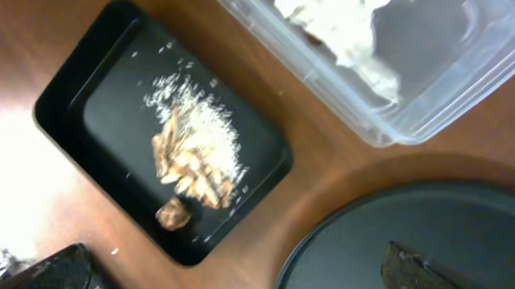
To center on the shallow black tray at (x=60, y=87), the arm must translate left.
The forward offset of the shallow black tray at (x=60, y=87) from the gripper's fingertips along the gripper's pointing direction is 29 centimeters.
